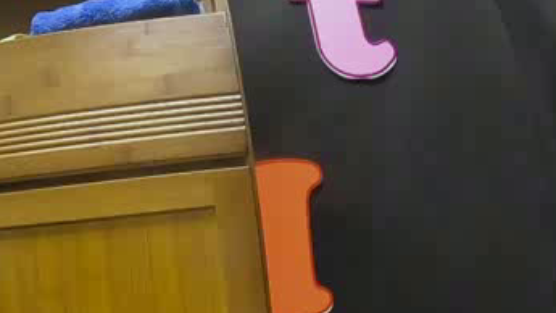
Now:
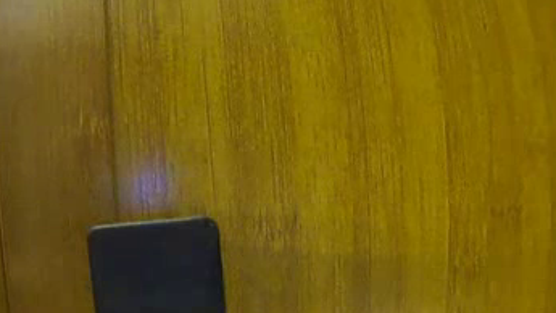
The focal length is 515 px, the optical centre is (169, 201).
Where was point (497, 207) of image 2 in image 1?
out of view
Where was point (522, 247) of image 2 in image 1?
out of view
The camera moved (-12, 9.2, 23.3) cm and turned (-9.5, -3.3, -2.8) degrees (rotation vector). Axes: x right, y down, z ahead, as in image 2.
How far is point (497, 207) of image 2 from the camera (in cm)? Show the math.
Match in image 1: out of view, so can't triangulate
Depth ≈ 17.6 cm
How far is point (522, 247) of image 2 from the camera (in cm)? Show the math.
Match in image 1: out of view, so can't triangulate
Depth ≈ 17.7 cm
